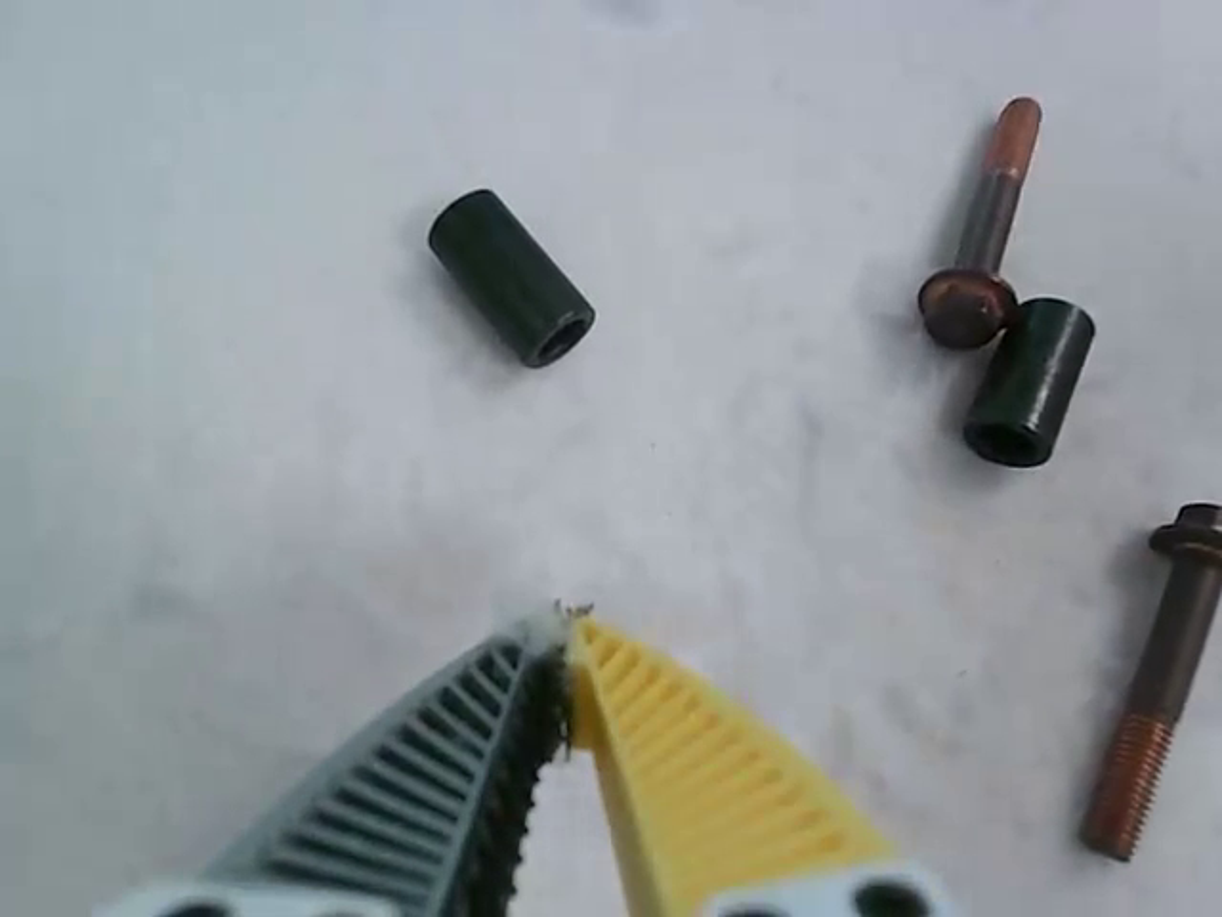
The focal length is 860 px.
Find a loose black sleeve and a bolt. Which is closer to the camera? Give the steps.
Loose black sleeve: at (510, 277), depth ≈ 17.5 cm
Bolt: at (991, 213), depth ≈ 20.4 cm
Compare the depths: 17.5 < 20.4
Closer: loose black sleeve
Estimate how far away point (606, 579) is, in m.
0.172
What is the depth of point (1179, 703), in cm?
17.3
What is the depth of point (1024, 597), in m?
0.184
